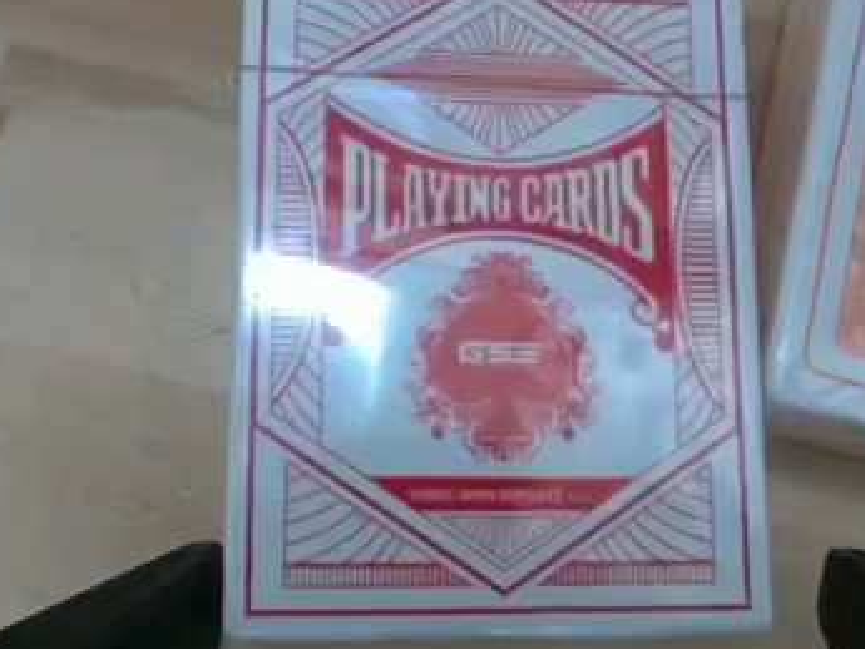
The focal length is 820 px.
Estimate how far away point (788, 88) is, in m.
0.120
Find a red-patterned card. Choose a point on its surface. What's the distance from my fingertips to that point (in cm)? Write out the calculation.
Where the fingertips would meet: at (536, 580), depth ≈ 10.9 cm
Red-patterned card: at (497, 484), depth ≈ 9.8 cm
Forward = object depth − fingertip depth = 9.8 − 10.9 = -1.1 cm
Right of the fingertips ≈ -0.6 cm
Down from the fingertips ≈ -1.3 cm
Total distance = √(forward² + right² + down²) = √((-1.1)² + (-0.6)² + (-1.3)²) = 1.8 cm
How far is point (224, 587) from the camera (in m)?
0.104
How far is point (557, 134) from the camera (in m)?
0.104
